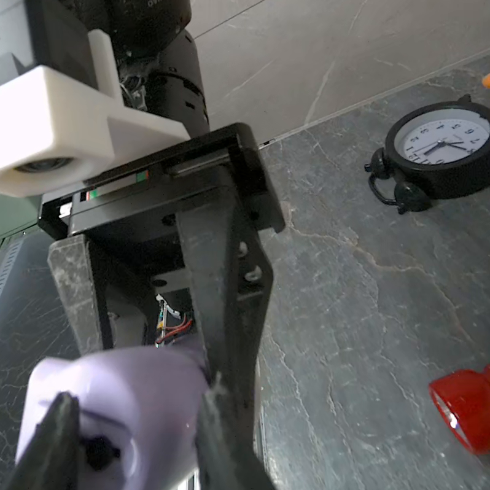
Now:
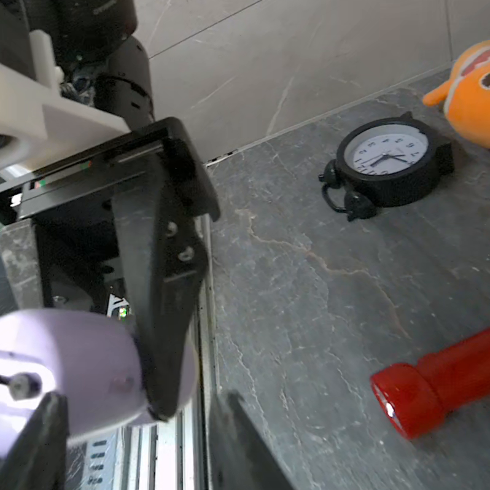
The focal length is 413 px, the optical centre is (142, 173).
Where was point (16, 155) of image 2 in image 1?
moved
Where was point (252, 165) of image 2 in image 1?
[290, 155]
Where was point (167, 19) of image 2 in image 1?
[199, 5]
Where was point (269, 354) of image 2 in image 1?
[313, 355]
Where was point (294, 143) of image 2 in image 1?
[336, 132]
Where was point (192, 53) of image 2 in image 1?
[226, 39]
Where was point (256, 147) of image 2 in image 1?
[295, 135]
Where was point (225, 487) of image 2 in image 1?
on the gripper
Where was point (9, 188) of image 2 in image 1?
moved
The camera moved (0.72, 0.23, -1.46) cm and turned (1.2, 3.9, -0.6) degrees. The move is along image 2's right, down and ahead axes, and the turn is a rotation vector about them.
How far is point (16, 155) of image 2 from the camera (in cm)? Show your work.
Same point in image 1: it moved, so can't triangulate
Depth by eye ≈ 13.9 cm
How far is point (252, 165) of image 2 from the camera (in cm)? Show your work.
Same point in image 1: (290, 155)
Lens distortion: small
Corrected for the turn = (290, 155) rotated by (-1.2, -3.9, 0.6) degrees = (259, 165)
Parallax in x = 259 - 252 = 7 px, too small to triangulate
Depth by eye ≈ 64.9 cm
